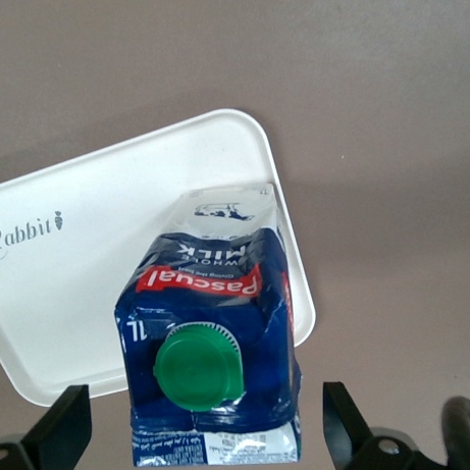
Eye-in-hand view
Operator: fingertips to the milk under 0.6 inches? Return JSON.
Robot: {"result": false}
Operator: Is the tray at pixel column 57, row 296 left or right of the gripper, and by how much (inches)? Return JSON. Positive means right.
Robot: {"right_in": -5.8}
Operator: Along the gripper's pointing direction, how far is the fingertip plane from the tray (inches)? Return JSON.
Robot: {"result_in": 7.8}
